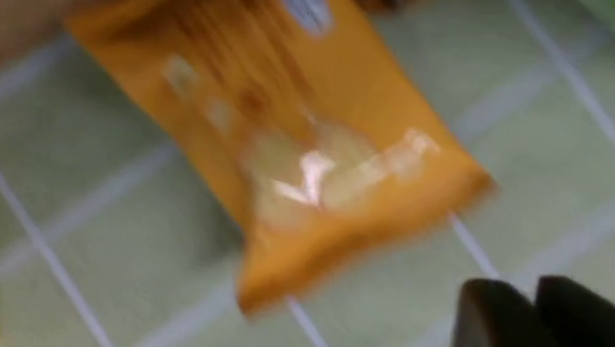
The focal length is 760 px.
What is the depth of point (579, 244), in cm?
20.4
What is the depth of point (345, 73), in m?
0.186
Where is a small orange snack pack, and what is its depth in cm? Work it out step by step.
Pixel: (291, 134)
Edge pixels: (190, 161), (382, 43)
Apparent size = √((382 − 190)² + (161 − 43)²) = 225 px
Real size ≈ 5.6 cm
Distance from the camera = focal length × real size / apparent size = 760 × 5.6 / 225 = 18.9 cm
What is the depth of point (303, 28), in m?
0.185
